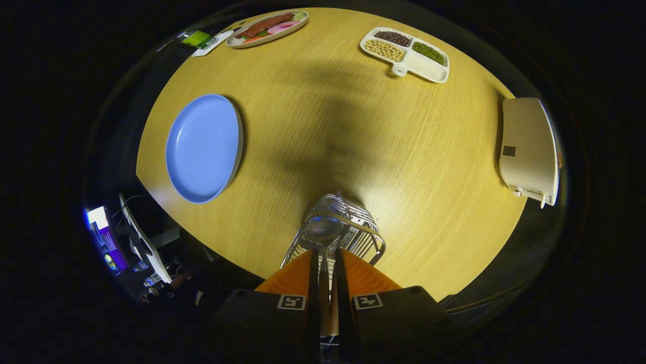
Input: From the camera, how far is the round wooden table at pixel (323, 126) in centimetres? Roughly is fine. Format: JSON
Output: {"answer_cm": 21}
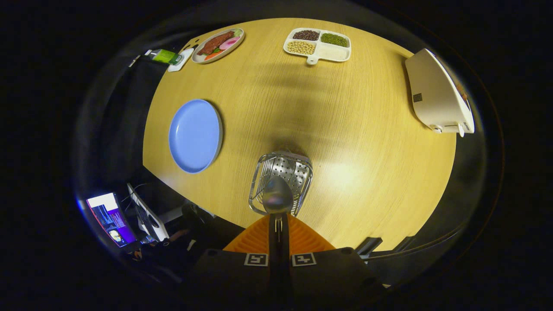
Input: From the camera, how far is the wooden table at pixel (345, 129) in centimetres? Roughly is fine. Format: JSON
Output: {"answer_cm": 24}
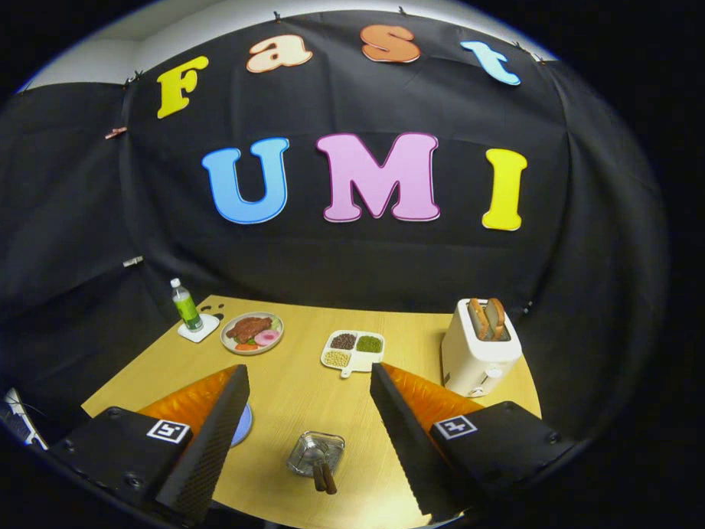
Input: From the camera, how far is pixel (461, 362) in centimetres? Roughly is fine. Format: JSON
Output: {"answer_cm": 42}
